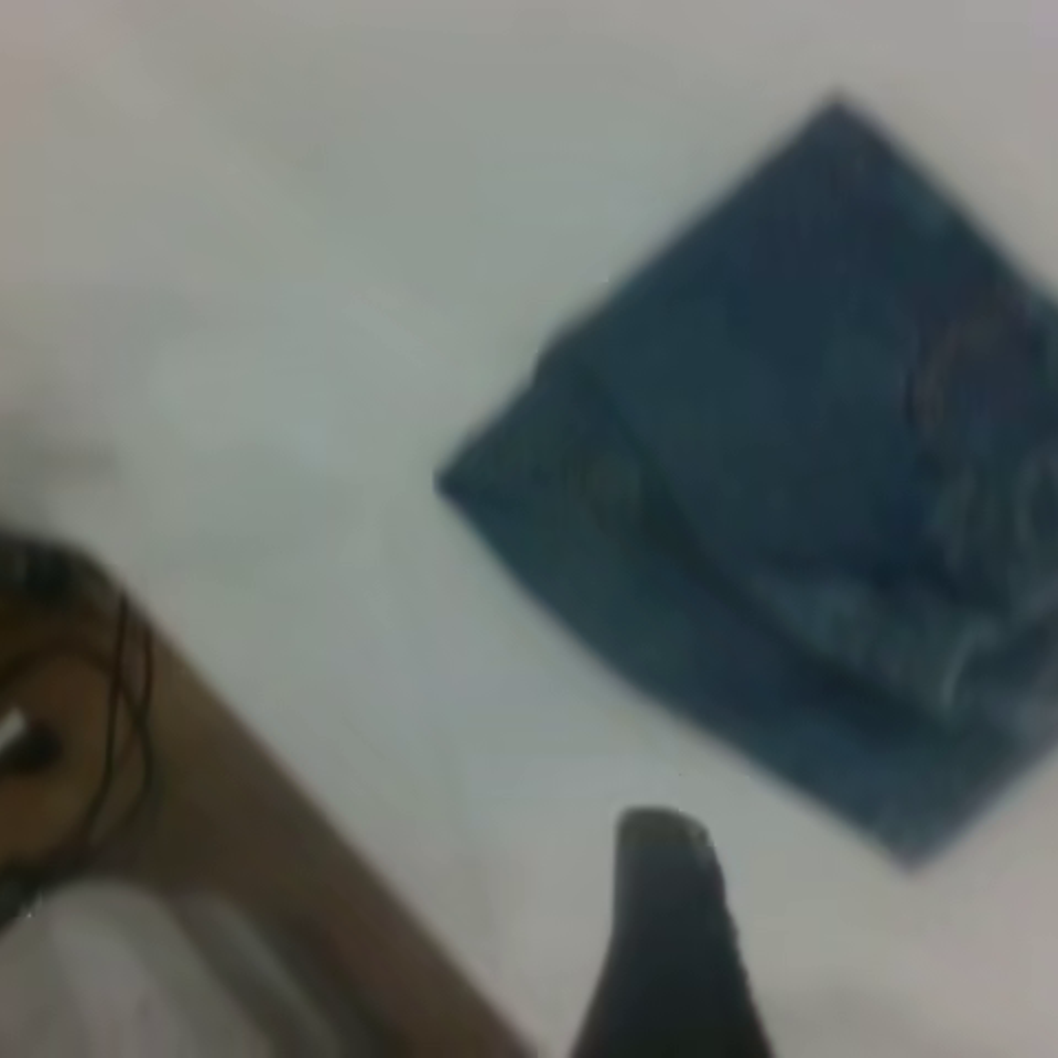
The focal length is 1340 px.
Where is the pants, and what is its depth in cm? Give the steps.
Position in the image: (821, 466)
Opposite edges: (668, 703), (1041, 291)
Apparent size = √((1041 − 668)² + (703 − 291)²) = 556 px
Real size ≈ 23.2 cm
Distance = focal length × real size ÷ apparent size = 1340 × 23.2 ÷ 556 = 55.9 cm
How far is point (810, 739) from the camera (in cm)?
52.1
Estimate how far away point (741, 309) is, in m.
0.577
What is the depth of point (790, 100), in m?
0.611
